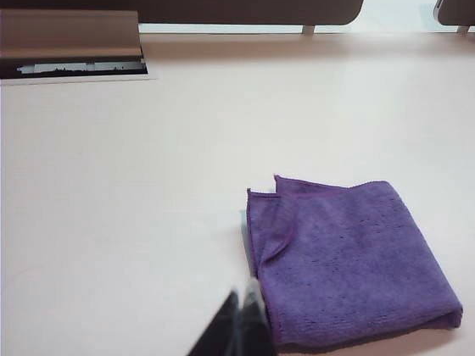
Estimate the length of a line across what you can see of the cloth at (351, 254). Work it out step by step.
True size ≈ 15.8 cm
Endpoints: (251, 272), (425, 241)
Size in the image = √((425 − 251)² + (272 − 241)²) = 177 px
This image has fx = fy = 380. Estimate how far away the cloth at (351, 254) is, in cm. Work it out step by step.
Distance = focal length × true size / size in the image = 380 × 15.8 / 177 = 33.9 cm
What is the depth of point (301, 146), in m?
0.467
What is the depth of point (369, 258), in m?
0.333
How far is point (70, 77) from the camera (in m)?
0.510
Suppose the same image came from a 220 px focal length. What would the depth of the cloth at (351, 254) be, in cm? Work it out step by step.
Distance = focal length × true size / size in the image = 220 × 15.8 / 177 = 19.6 cm
